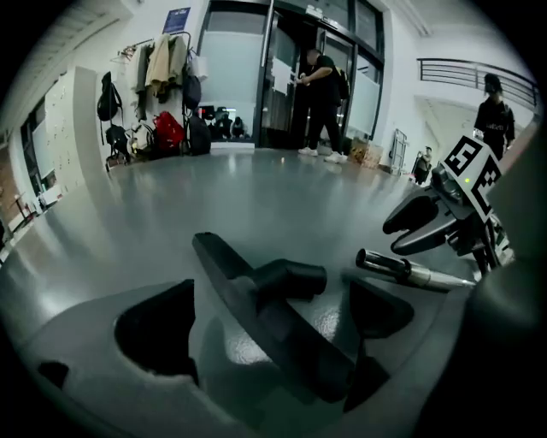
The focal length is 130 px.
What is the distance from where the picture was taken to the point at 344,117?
6.489ft

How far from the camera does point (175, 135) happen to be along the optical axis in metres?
1.00

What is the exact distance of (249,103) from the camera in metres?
1.56

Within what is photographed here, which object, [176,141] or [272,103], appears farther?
[272,103]

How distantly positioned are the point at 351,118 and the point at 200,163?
2.96m

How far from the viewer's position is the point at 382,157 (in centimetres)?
239.1

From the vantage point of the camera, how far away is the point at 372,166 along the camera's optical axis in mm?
2209

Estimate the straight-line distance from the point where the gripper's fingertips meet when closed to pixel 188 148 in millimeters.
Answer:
1608

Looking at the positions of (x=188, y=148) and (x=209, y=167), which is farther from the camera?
(x=188, y=148)

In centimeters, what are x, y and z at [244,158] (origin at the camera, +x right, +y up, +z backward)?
(-24.9, 50.7, -104.5)

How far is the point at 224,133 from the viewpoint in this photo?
1.74 meters

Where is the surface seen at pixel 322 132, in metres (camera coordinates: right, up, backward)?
(0.912, 1.596, -2.079)

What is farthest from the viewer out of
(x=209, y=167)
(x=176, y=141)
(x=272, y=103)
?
(x=272, y=103)

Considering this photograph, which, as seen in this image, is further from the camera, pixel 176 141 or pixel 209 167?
pixel 176 141

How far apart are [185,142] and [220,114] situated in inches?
34.89

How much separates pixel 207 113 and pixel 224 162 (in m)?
1.47

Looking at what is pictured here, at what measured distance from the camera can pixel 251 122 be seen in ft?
5.74

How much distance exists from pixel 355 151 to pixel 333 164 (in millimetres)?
1390

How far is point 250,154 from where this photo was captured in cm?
129.4

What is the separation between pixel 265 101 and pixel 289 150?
0.88 meters

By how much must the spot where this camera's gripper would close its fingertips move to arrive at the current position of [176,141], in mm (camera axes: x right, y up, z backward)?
(-1012, 838, -925)

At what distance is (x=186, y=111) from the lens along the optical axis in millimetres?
1015

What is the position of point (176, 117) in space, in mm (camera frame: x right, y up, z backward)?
(-1194, 1227, -1122)

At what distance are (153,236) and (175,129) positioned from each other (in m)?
1.42

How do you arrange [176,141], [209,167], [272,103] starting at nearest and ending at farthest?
[209,167], [176,141], [272,103]
